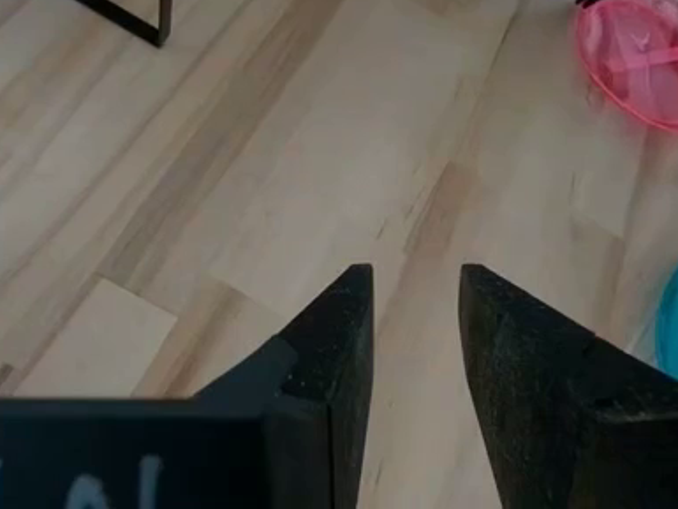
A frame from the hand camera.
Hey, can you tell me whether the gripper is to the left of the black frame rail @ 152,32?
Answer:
No.
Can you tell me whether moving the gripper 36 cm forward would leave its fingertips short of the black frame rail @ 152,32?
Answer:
No.
